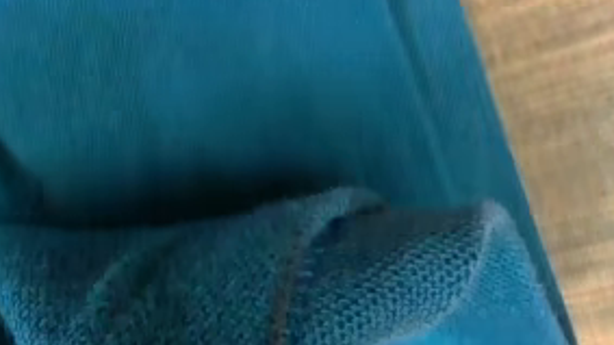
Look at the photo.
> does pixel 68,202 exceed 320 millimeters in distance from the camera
no
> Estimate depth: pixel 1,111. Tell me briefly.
Somewhere near 179 millimeters.
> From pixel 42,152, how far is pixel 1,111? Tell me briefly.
My estimate is 16 millimeters.
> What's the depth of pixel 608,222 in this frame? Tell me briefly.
Maybe 167 millimeters.
